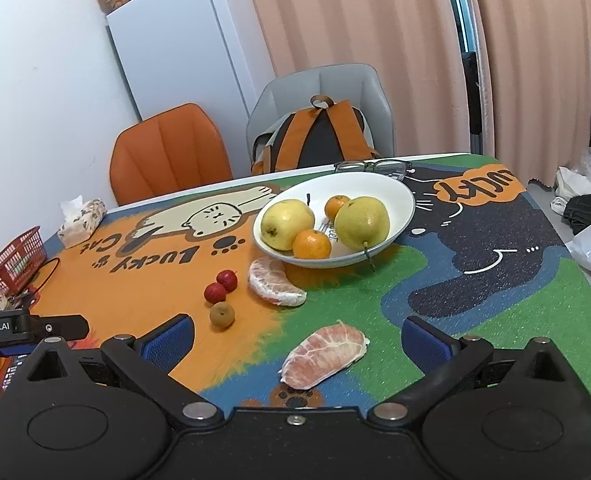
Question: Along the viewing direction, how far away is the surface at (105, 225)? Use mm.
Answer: 712 millimeters.

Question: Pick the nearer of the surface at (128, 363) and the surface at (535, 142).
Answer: The surface at (128, 363).

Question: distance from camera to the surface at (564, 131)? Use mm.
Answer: 1306 millimeters.

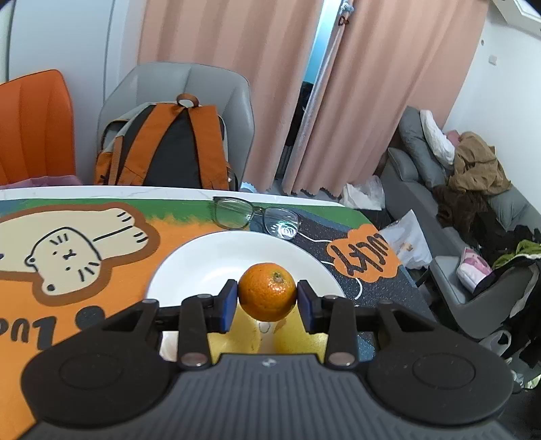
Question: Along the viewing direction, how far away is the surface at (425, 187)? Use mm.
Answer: 1670 millimeters.

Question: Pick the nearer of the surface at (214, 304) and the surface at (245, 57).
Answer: The surface at (214, 304).

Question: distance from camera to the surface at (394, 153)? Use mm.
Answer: 1761 millimeters.

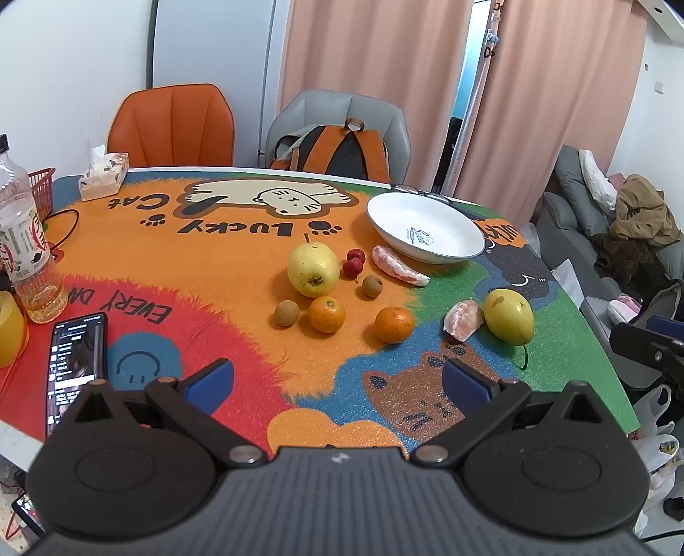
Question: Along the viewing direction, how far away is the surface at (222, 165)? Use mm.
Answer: 1072 millimeters.

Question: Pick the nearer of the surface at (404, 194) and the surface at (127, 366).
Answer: The surface at (127, 366).

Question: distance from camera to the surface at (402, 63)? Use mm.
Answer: 1362 millimeters.

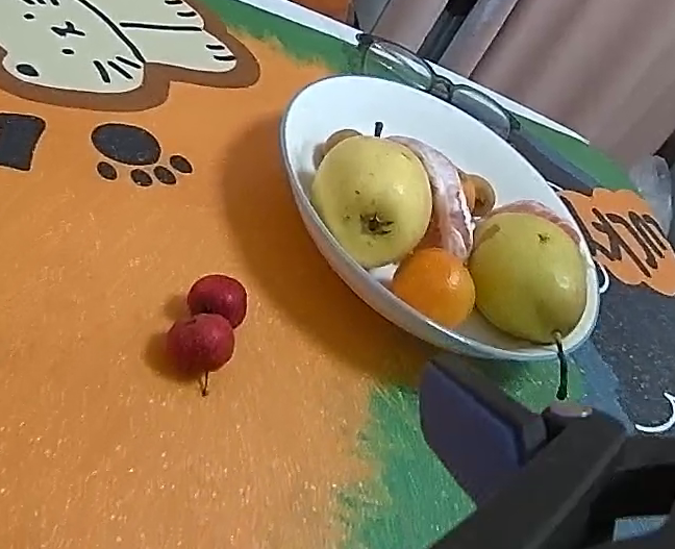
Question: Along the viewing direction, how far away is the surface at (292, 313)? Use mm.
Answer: 365 millimeters.

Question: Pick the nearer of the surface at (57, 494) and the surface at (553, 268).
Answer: The surface at (57, 494).

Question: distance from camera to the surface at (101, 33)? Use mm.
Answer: 435 millimeters.

